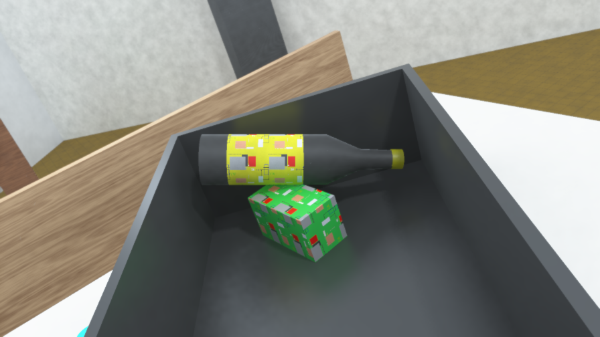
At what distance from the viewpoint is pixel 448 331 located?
21.88 inches

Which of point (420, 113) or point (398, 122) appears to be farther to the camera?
point (398, 122)

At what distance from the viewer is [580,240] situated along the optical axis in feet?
2.019

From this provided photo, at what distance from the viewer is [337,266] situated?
701 millimetres

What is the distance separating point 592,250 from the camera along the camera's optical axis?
23.49 inches

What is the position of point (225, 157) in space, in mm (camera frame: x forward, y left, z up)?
(736, 107, 16)

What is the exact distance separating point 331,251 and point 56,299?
0.646 meters

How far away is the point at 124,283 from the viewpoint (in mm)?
533

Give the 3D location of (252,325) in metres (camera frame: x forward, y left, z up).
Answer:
(0.653, 0.061, -0.199)

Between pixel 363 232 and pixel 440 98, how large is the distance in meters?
0.439

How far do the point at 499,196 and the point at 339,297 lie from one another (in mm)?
268

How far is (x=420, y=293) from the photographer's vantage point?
2.015 ft

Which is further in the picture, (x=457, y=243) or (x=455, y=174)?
(x=457, y=243)

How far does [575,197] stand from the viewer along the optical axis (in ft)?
2.239

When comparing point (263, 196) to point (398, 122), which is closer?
point (263, 196)

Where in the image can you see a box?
[298, 218]

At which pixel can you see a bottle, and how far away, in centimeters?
(285, 159), 73.9 centimeters

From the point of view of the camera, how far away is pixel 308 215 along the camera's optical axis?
695 mm

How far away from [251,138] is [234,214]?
19.9cm
